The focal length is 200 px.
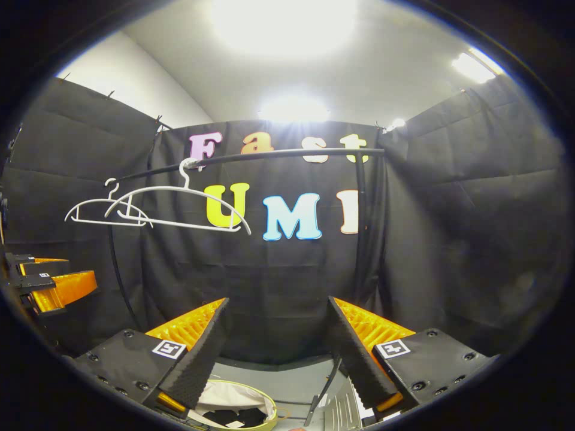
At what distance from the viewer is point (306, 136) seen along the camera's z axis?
4.162 feet

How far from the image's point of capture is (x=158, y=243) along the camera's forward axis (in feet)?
3.453

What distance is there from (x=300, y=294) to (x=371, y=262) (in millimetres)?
481

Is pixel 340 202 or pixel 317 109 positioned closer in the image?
pixel 340 202

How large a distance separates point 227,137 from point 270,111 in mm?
1991

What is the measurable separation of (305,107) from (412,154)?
2.355 m

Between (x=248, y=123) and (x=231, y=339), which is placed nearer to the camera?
(x=231, y=339)

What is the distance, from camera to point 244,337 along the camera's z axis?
3.191 feet

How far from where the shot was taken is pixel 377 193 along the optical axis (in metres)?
1.160

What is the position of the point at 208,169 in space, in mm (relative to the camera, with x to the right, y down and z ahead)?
(-543, -369, 1215)

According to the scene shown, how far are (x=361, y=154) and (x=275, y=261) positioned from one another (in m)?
0.877

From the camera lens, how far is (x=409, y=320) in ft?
2.255

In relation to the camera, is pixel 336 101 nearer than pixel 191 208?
No

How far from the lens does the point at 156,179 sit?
3.784ft

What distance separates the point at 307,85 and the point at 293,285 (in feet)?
8.988

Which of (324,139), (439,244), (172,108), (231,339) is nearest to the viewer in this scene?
(439,244)

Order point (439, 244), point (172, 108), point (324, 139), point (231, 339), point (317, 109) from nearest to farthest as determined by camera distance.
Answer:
point (439, 244)
point (231, 339)
point (324, 139)
point (172, 108)
point (317, 109)

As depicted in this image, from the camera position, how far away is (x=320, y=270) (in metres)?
1.074

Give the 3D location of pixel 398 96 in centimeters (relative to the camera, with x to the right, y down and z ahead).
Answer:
(163.8, -198.0, 193.8)

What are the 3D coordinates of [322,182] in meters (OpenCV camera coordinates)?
(0.223, -0.235, 1.183)

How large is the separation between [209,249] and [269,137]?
95.7 cm

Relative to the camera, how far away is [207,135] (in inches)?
49.62

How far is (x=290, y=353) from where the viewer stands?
3.151 ft
